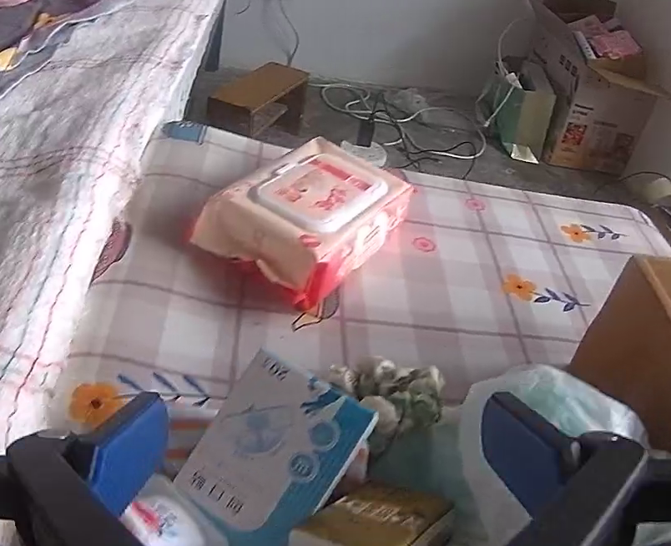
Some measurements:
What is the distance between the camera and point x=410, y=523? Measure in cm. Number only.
28.3
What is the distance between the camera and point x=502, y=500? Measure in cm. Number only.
27.7
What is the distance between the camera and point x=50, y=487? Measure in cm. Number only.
8.0
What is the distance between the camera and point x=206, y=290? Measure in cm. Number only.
47.7
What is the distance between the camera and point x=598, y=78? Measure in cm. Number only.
164.2
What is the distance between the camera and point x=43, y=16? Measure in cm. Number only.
80.8
